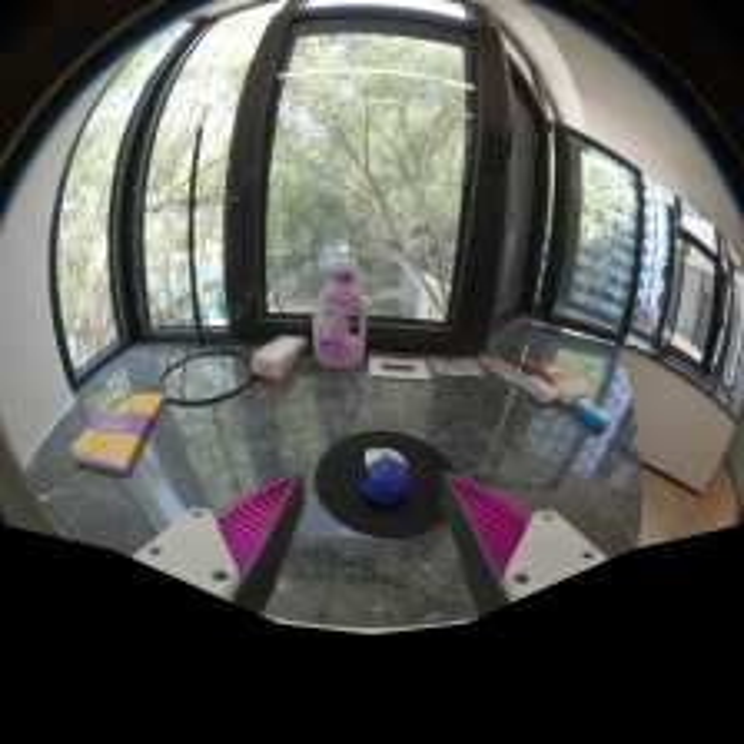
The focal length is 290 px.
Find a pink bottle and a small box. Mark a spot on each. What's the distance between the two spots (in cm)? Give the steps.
Pink bottle: at (333, 343), depth ≈ 68.7 cm
Small box: at (274, 363), depth ≈ 62.4 cm
Gap in the image plane ≈ 13.6 cm
Depth gap = 68.7 - 62.4 = 6.3 cm
Total distance = √(gap in the image plane² + depth gap²) = √(13.6² + 6.3²) = 15.0 cm
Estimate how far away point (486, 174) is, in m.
0.571
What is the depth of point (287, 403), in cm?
57.0
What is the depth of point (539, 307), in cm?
129.0
